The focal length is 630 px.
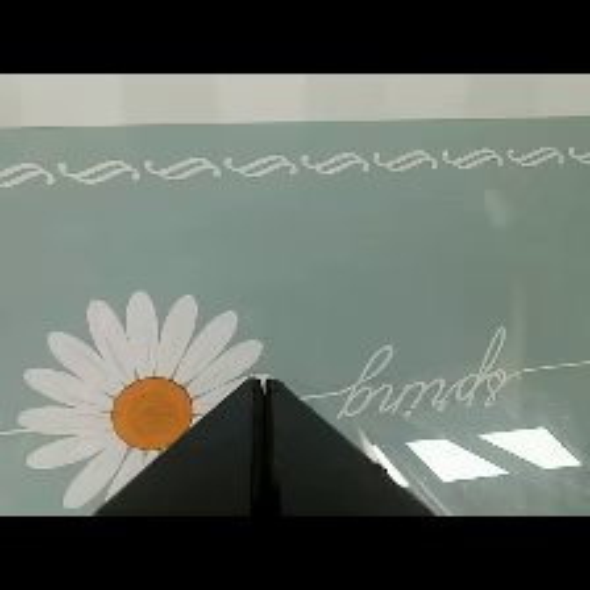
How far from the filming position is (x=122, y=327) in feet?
0.942

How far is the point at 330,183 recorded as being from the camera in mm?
295

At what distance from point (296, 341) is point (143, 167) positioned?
0.358 feet

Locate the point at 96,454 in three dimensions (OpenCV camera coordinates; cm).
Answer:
(-8.5, 7.1, 29.9)

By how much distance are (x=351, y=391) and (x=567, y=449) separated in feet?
0.479

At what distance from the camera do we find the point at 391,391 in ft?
1.088

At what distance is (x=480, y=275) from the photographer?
32.7 cm

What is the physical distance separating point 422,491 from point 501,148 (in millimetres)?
188

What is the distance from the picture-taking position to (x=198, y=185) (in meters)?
0.280

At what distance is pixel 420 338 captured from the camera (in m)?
0.328

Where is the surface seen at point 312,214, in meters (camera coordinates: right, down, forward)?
(0.017, -0.042, 0.296)

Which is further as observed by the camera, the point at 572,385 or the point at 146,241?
the point at 572,385

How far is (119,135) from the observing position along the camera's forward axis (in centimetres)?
26.6

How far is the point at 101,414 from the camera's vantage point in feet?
0.967

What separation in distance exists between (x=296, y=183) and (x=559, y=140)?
139 millimetres

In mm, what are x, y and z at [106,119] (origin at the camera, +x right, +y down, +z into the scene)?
(-70, -77, 263)

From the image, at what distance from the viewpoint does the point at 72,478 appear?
0.299m

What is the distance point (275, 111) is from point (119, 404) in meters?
0.151

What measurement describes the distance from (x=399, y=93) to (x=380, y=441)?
17.6 cm
